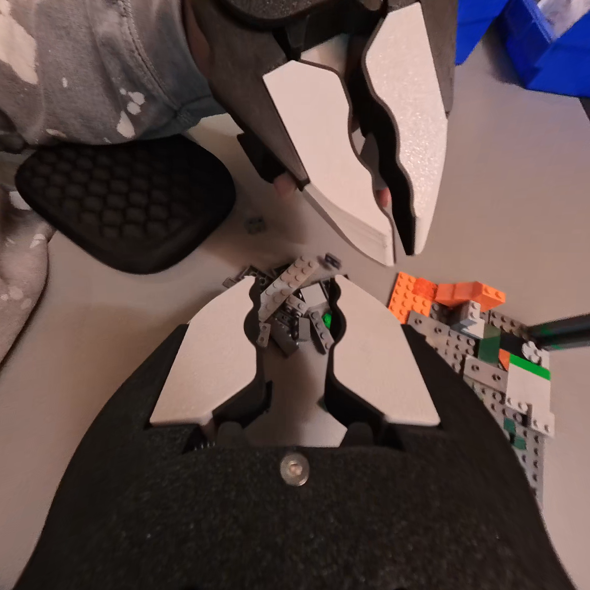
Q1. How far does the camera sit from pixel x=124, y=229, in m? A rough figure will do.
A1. I'd estimate 0.18 m.

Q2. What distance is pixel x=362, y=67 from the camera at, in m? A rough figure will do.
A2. Close to 0.09 m.

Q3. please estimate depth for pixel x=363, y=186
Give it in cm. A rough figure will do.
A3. 10 cm from the camera.

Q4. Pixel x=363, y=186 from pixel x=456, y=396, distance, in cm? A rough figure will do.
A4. It comes to 8 cm.

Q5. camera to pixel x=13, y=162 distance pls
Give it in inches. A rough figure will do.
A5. The depth is 9 in.

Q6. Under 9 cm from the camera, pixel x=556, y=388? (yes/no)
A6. no

